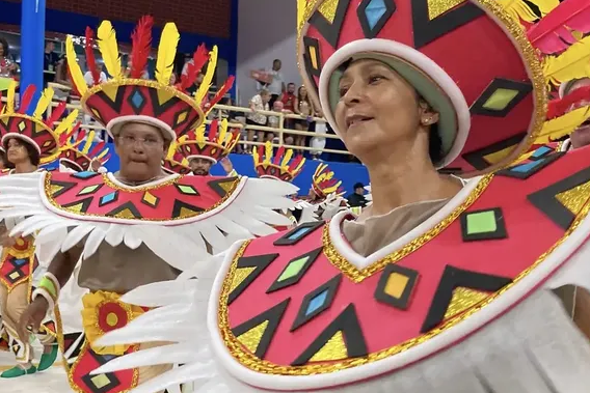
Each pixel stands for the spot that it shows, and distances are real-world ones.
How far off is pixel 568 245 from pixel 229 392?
0.55m

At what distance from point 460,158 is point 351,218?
0.79ft

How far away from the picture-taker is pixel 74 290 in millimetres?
3696

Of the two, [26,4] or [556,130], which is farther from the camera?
[26,4]

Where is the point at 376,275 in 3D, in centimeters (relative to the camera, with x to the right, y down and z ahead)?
(13, 12, 131)

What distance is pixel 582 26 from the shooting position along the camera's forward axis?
4.63 ft

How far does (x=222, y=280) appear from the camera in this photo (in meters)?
1.54

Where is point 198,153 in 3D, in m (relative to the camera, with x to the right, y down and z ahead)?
(-0.77, -0.34, 6.75)

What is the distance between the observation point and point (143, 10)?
1674cm

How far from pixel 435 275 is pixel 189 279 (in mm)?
556

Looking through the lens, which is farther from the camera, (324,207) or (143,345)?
(324,207)

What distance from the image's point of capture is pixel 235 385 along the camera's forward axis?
1.28 meters

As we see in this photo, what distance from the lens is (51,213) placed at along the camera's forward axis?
3.26 meters

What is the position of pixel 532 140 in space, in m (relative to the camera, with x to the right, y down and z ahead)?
(0.42, -0.10, 1.48)

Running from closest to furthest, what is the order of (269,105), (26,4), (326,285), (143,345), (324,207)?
(326,285), (143,345), (324,207), (26,4), (269,105)

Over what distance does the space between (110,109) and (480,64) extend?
225 centimetres

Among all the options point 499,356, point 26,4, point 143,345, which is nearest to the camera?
point 499,356

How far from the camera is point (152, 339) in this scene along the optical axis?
1489 mm

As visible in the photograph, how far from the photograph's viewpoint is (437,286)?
1.22 metres

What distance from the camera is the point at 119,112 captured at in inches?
133

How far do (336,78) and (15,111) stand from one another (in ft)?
15.7

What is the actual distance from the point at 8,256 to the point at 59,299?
2.58m

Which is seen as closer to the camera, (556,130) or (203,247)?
(556,130)
